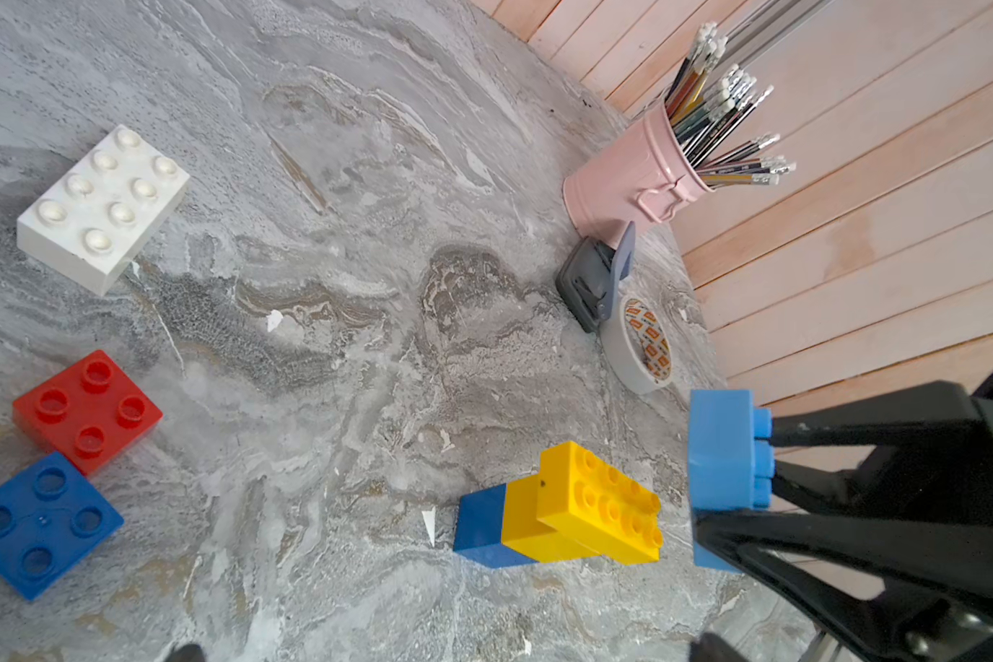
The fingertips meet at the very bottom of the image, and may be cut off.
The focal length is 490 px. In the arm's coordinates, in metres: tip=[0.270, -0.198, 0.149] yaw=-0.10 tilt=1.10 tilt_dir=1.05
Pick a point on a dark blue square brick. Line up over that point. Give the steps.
Dark blue square brick: at (37, 525)
Going straight down, the gripper lands at: (232, 657)
Offset right in the picture: about -0.072 m
Offset up in the picture: about 0.035 m
Picture right, in the arm's axes = (cos(yaw), sin(yaw)) = (cos(-0.10), sin(-0.10)) = (0.995, -0.100)
Picture up, in the arm's axes = (-sin(yaw), cos(yaw)) = (0.100, 0.995)
Move = offset right * picture right + offset up * picture up = -0.072 * (0.995, -0.100) + 0.035 * (0.100, 0.995) = (-0.068, 0.042) m
Goal = tip + move = (0.270, -0.198) + (-0.068, 0.042) = (0.202, -0.156) m
Distance to move = sqrt((-0.068)^2 + 0.042^2) = 0.080 m
Lined up to begin with (within 0.02 m)? 0.080 >= 0.02, so no
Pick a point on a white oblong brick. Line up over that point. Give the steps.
White oblong brick: at (103, 208)
Going straight down, the gripper lands at: (232, 657)
Offset right in the picture: about -0.085 m
Offset up in the picture: about 0.148 m
Picture right, in the arm's axes = (cos(yaw), sin(yaw)) = (cos(-0.10), sin(-0.10)) = (0.995, -0.100)
Picture up, in the arm's axes = (-sin(yaw), cos(yaw)) = (0.100, 0.995)
Move = offset right * picture right + offset up * picture up = -0.085 * (0.995, -0.100) + 0.148 * (0.100, 0.995) = (-0.070, 0.156) m
Goal = tip + move = (0.270, -0.198) + (-0.070, 0.156) = (0.200, -0.042) m
Distance to move = sqrt((-0.070)^2 + 0.156^2) = 0.171 m
Lined up to begin with (within 0.02 m)? 0.171 >= 0.02, so no
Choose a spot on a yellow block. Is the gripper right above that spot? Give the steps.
Yellow block: at (563, 514)
Going straight down, the gripper lands at: (232, 657)
Offset right in the picture: about 0.098 m
Offset up in the picture: about 0.049 m
Picture right, in the arm's axes = (cos(yaw), sin(yaw)) = (cos(-0.10), sin(-0.10)) = (0.995, -0.100)
Picture up, in the arm's axes = (-sin(yaw), cos(yaw)) = (0.100, 0.995)
Move = offset right * picture right + offset up * picture up = 0.098 * (0.995, -0.100) + 0.049 * (0.100, 0.995) = (0.102, 0.039) m
Goal = tip + move = (0.270, -0.198) + (0.102, 0.039) = (0.372, -0.159) m
Distance to move = sqrt(0.102^2 + 0.039^2) = 0.109 m
Lined up (within 0.02 m)? 0.109 >= 0.02, so no
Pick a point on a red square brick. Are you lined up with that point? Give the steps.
Red square brick: at (87, 413)
Going straight down, the gripper lands at: (232, 657)
Offset right in the picture: about -0.069 m
Offset up in the picture: about 0.073 m
Picture right, in the arm's axes = (cos(yaw), sin(yaw)) = (cos(-0.10), sin(-0.10)) = (0.995, -0.100)
Picture up, in the arm's axes = (-sin(yaw), cos(yaw)) = (0.100, 0.995)
Move = offset right * picture right + offset up * picture up = -0.069 * (0.995, -0.100) + 0.073 * (0.100, 0.995) = (-0.061, 0.080) m
Goal = tip + move = (0.270, -0.198) + (-0.061, 0.080) = (0.209, -0.118) m
Distance to move = sqrt((-0.061)^2 + 0.080^2) = 0.101 m
Lined up (within 0.02 m)? 0.101 >= 0.02, so no
